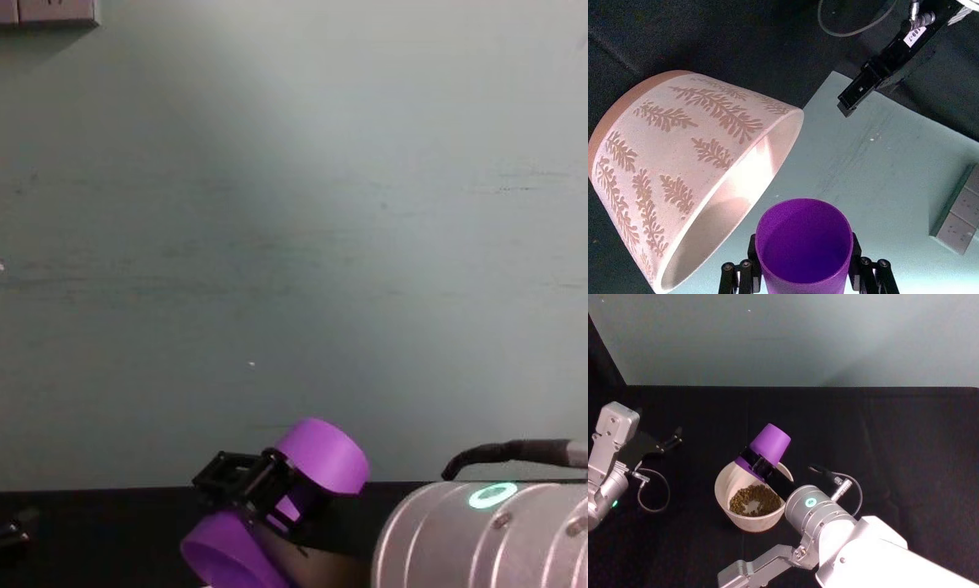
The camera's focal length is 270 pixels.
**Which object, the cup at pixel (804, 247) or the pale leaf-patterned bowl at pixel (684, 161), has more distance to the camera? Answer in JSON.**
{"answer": "cup"}

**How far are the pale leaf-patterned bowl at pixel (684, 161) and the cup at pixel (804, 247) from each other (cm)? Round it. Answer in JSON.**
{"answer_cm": 10}

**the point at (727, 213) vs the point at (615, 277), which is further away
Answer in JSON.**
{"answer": "point at (615, 277)"}

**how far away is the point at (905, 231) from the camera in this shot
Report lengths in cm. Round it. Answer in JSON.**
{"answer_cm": 78}

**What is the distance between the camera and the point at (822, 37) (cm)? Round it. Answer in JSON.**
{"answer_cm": 38}

